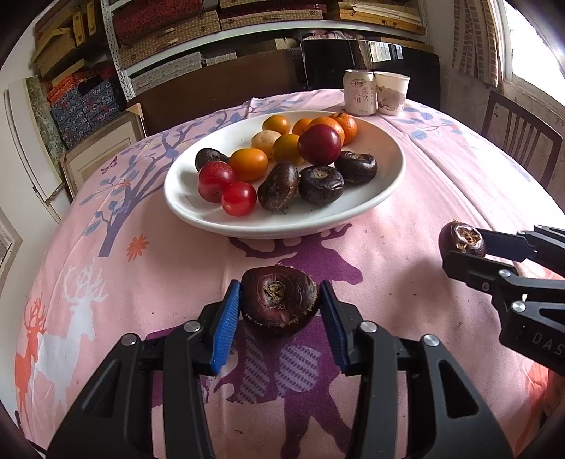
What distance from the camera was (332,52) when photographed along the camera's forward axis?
71.34 inches

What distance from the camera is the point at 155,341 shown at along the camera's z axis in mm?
70

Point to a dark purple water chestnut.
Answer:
(279, 300)

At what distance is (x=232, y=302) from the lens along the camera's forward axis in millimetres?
99

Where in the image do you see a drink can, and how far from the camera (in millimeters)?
(359, 92), 315 millimeters

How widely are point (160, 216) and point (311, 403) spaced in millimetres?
227

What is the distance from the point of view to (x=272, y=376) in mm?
105

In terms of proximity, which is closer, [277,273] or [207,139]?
[277,273]

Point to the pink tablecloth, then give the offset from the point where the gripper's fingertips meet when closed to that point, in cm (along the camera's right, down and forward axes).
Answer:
(406, 219), offset (11.2, -4.6, 3.7)

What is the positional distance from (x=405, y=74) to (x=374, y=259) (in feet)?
6.02

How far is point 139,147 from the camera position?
42.0 cm

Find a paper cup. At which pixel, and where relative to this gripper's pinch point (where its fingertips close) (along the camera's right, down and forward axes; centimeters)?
(391, 92), offset (20.7, -29.4, 17.1)

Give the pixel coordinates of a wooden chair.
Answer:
(523, 141)

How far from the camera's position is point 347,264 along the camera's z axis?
149 millimetres

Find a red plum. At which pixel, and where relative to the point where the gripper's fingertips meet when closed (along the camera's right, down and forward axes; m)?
[320, 145], offset (0.036, -0.111, 0.048)

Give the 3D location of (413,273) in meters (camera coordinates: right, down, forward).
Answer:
(0.096, 0.029, 0.134)

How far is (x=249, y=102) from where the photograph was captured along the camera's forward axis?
0.47 m

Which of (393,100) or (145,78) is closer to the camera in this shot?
(393,100)

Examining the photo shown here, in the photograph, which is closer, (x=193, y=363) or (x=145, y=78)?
(x=193, y=363)

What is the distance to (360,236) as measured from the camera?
164 mm

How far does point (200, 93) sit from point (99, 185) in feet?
2.60

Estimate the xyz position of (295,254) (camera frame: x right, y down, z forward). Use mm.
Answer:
(12, 16, 161)

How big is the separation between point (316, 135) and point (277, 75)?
999 millimetres
